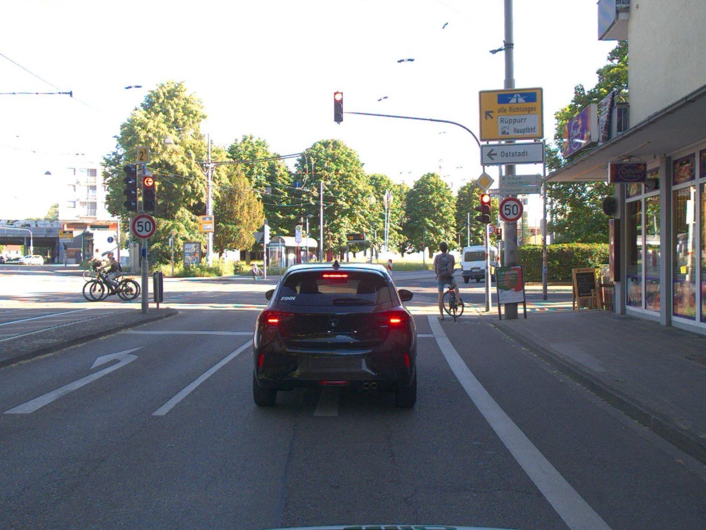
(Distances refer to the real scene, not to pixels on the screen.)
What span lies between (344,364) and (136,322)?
9.46 metres

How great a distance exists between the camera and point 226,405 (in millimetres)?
7376

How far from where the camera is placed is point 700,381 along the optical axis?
310 inches

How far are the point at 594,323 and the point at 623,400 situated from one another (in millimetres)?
7373

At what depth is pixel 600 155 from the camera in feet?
45.3

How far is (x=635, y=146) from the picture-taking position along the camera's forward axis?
12593 millimetres

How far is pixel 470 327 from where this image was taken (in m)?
15.8

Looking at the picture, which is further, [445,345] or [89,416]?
[445,345]

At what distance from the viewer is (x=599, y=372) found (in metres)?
8.81

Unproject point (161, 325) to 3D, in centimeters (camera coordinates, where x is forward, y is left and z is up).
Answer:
(1582, 423, -127)

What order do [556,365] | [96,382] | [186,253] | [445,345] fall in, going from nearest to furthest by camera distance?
[96,382], [556,365], [445,345], [186,253]

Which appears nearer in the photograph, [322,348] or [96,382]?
[322,348]

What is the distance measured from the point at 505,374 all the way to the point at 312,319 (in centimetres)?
355

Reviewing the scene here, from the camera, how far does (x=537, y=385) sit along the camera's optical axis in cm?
871

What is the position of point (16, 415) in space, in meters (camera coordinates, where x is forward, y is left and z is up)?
(6.89, 3.22, -1.37)

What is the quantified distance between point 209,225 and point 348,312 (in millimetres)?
49663

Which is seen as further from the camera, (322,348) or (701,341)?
(701,341)

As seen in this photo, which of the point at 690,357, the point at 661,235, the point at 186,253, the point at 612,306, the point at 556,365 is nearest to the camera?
the point at 690,357

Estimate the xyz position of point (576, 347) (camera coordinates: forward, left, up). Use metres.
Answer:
(11.09, -3.48, -1.23)

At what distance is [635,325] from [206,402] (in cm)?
936

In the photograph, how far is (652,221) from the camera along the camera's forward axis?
597 inches

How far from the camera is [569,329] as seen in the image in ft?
44.8

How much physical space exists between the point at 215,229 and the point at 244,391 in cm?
4761
